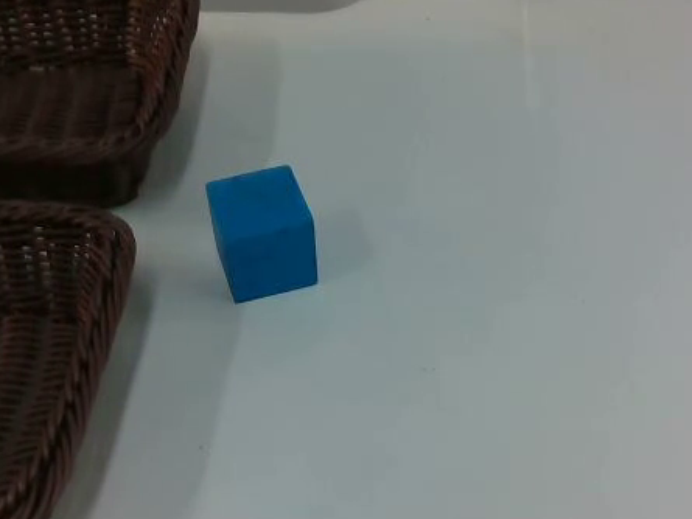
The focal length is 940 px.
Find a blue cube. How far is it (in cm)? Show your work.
Pixel: (260, 233)
Endpoints: (250, 173), (279, 294)
Span in the image = √((279 − 250)² + (294 − 173)²) = 124 px
Real span ≈ 6.8 cm
Depth = focal length × real span / span in the image = 940 × 6.8 / 124 = 51.5 cm
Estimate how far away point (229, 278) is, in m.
0.516
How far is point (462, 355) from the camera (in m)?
0.495
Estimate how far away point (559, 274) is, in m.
0.530
